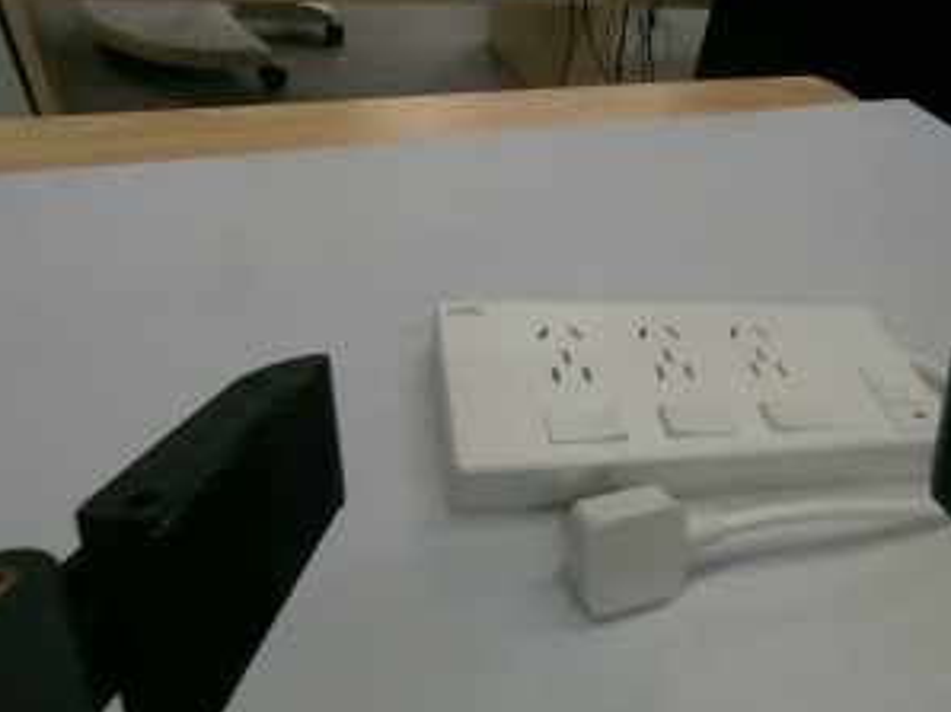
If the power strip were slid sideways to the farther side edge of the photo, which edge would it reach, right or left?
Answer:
Left
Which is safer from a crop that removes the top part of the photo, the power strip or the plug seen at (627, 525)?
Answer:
The plug
